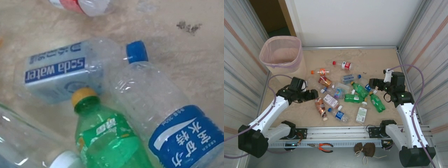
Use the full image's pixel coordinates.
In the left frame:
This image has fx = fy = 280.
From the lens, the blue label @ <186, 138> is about 23.3 centimetres away.
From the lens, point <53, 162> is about 28.4 centimetres away.
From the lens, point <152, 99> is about 26.6 centimetres away.
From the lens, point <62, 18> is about 43.8 centimetres away.
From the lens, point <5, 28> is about 47.6 centimetres away.
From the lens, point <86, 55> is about 32.0 centimetres away.
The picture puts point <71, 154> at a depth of 29.3 centimetres.
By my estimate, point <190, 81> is 31.9 centimetres from the camera.
